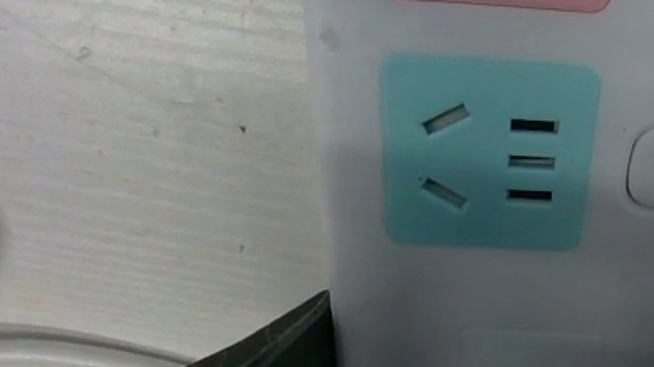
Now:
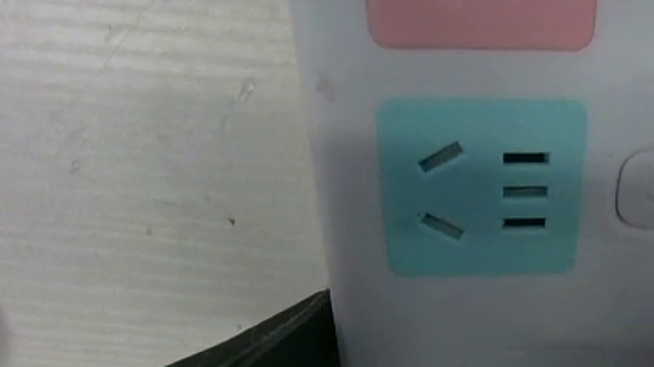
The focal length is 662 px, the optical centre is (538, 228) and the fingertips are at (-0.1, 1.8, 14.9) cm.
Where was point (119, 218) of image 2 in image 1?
[125, 116]
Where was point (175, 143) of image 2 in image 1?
[182, 44]
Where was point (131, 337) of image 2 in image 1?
[130, 249]
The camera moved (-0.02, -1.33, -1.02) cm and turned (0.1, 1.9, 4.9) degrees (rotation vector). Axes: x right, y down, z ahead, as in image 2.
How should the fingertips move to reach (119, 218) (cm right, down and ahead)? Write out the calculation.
Match in image 1: (125, 116)
Lens distortion: small
Corrected for the turn = (125, 116) rotated by (-0.1, -1.9, -4.9) degrees = (86, 152)
Parallax in y = 152 − 218 = -66 px
Pixels from centre = 152 − 228 = -76 px
Depth = (focal length × move down − pixels from centre × move ahead) / parallax = (662 × (-1.33) − (-76) × (-1.02)) / (-66) = (-880.46 − 77.52) / (-66) = -957.98 / (-66) = 14.5 cm
Right of the camera = (x − centre x) × depth / focal length = (119 − 538) × 14.5 / 662 = -9.2 cm
Down from the camera = (y − centre y) × depth / focal length = (218 − 228) × 14.5 / 662 = -0.2 cm
From the fingertips = (right, down, depth) − fingertips = (-9.2, -0.2, 14.5) − (-0.1, 1.8, 14.9) = (-9.1, -2.0, -0.4) cm
Between the fingers? no
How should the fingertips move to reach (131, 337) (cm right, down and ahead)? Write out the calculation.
Match in image 1: (130, 249)
Lens distortion: small
Corrected for the turn = (130, 249) rotated by (-0.1, -1.9, -4.9) degrees = (102, 287)
Parallax in y = 287 − 337 = -50 px
Pixels from centre = 287 − 228 = 59 px
Depth = (focal length × move down − pixels from centre × move ahead) / parallax = (662 × (-1.33) − 59 × (-1.02)) / (-50) = (-880.46 − (-60.18)) / (-50) = -820.28 / (-50) = 16.4 cm
Right of the camera = (x − centre x) × depth / focal length = (131 − 538) × 16.4 / 662 = -10.1 cm
Down from the camera = (y − centre y) × depth / focal length = (337 − 228) × 16.4 / 662 = 2.7 cm
From the fingertips = (right, down, depth) − fingertips = (-10.1, 2.7, 16.4) − (-0.1, 1.8, 14.9) = (-10.0, 0.9, 1.5) cm
Between the fingers? no
